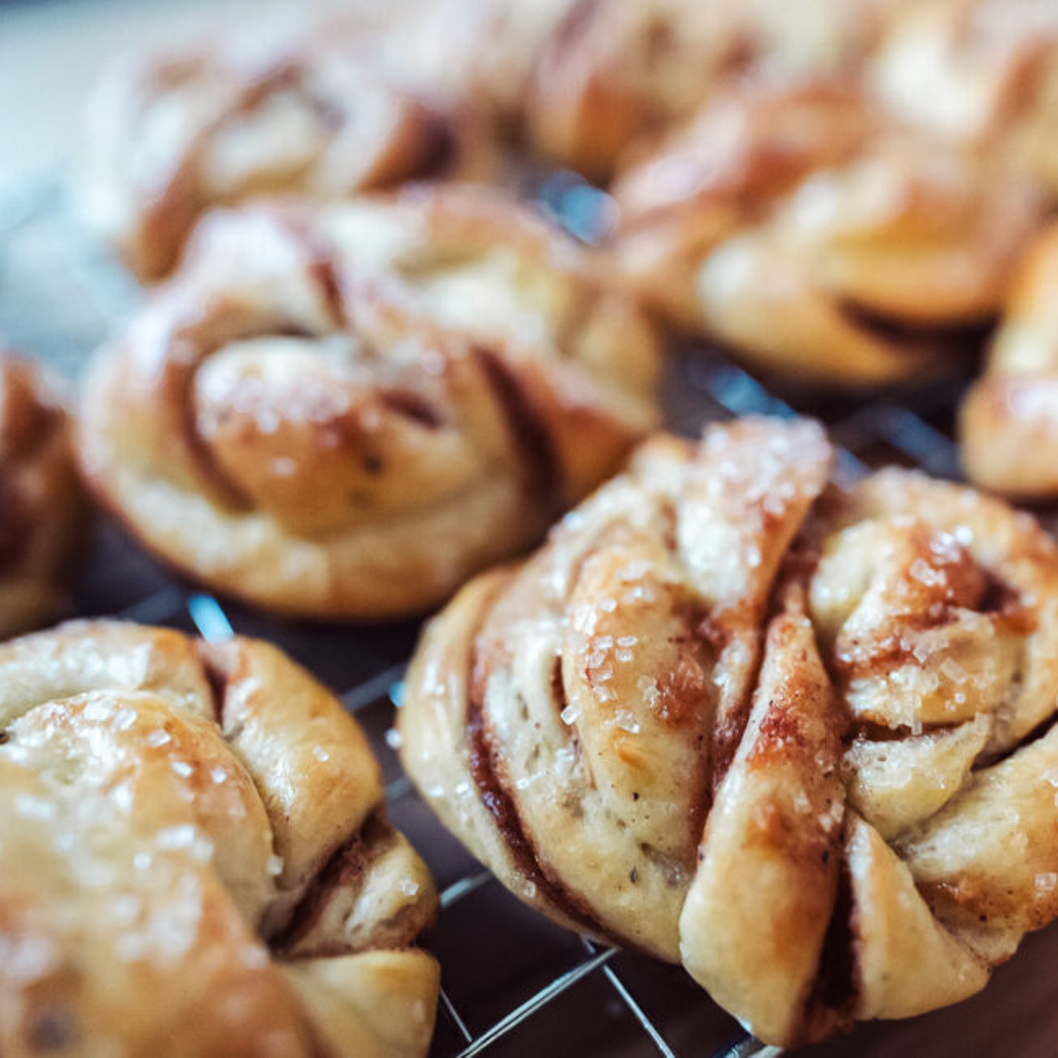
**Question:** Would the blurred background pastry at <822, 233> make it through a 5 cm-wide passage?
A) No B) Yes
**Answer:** A)

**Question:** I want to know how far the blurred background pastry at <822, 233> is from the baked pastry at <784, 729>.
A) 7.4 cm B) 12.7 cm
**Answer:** B)

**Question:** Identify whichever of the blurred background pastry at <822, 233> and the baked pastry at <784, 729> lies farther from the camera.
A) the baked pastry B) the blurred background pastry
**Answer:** B)

